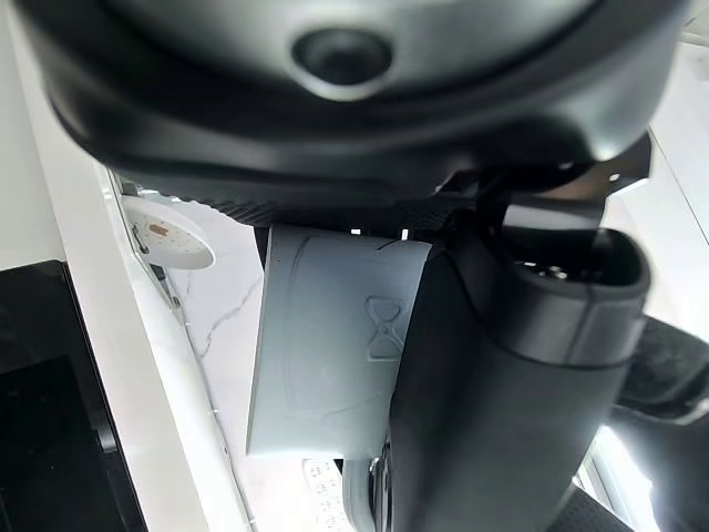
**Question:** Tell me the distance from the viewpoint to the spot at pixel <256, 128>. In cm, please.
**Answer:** About 4.4 cm.

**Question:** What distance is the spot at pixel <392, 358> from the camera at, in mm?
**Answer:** About 89 mm.

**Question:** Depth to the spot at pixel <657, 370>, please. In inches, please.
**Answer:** About 2.8 in.

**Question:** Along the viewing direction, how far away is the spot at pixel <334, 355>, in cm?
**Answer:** About 8.9 cm.

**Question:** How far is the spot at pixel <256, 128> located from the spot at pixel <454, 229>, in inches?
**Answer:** About 1.5 in.

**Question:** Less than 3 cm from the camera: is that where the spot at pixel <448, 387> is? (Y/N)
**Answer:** N.

